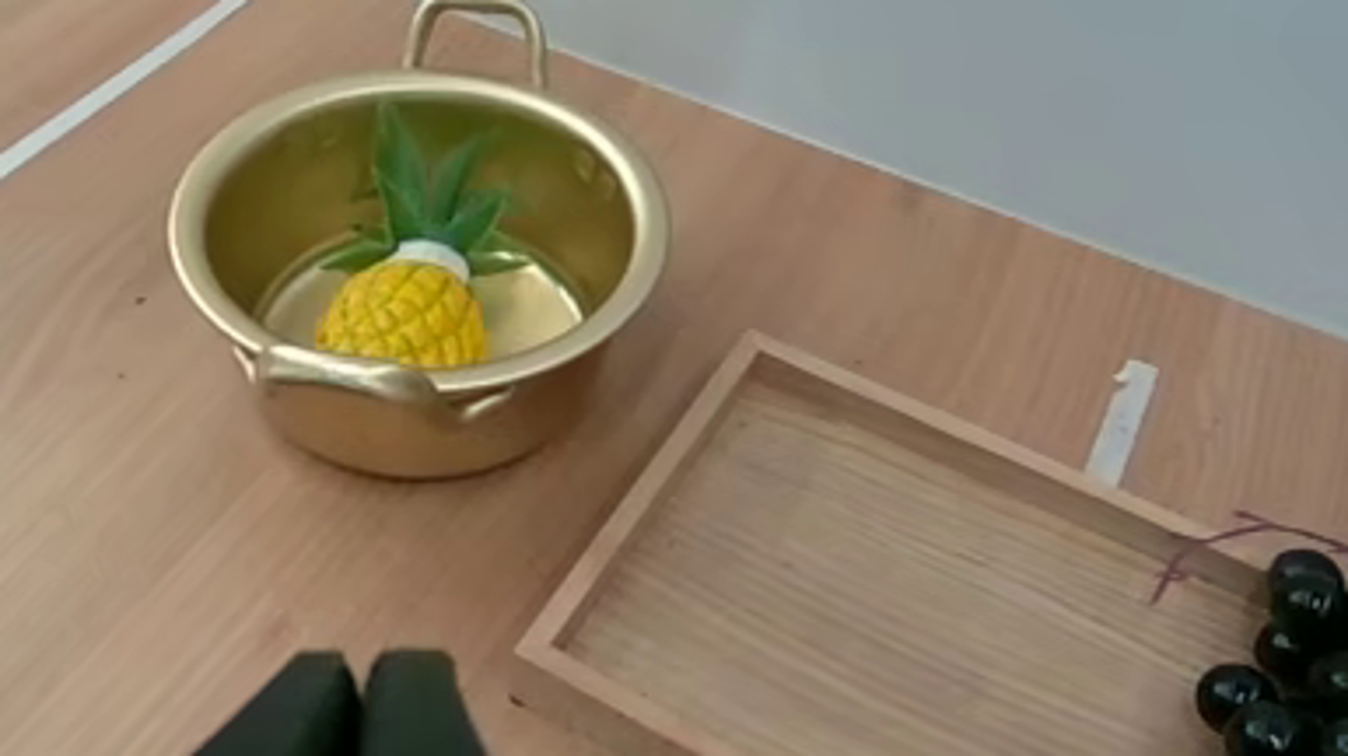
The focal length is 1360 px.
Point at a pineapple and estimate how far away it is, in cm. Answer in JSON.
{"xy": [407, 309], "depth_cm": 44.5}
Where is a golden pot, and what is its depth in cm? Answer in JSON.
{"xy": [267, 197], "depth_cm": 50.2}
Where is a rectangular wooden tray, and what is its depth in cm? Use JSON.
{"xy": [866, 624], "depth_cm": 42.1}
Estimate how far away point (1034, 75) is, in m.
0.534
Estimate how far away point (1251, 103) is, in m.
0.495
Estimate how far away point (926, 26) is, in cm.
54.4
